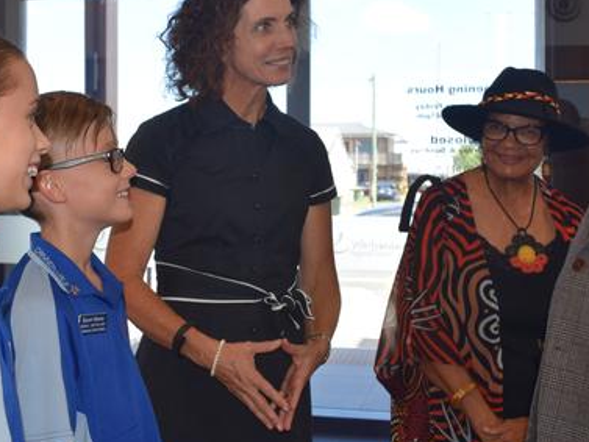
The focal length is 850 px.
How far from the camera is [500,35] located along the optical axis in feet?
12.1

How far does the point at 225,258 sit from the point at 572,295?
0.79 m

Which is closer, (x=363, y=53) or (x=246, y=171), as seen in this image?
(x=246, y=171)

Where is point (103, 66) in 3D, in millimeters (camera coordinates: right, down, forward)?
(-801, -651, 3555)

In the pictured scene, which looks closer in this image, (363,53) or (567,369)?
(567,369)

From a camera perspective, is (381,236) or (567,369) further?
(381,236)

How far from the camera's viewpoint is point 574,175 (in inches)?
128

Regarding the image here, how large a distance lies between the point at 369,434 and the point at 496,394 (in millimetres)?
2426

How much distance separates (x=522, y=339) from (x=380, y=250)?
2.04 metres

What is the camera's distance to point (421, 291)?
2.13 metres

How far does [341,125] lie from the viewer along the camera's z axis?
405cm

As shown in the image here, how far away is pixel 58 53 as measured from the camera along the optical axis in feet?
11.9

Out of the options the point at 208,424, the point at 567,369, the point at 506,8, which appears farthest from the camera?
the point at 506,8

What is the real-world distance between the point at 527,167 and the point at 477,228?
22 centimetres

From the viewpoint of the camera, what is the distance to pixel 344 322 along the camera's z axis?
4354 millimetres

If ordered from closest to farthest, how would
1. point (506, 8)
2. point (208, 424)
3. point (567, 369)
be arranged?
point (567, 369)
point (208, 424)
point (506, 8)

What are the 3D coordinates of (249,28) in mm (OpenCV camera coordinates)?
(-104, -442, 1937)

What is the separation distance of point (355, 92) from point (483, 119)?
5.82 ft

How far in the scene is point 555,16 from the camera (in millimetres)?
3370

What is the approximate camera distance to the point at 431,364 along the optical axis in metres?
2.10

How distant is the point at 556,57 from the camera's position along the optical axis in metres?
3.33

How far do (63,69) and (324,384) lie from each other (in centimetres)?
225

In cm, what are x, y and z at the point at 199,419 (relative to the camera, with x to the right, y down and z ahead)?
(-21, 43, 186)
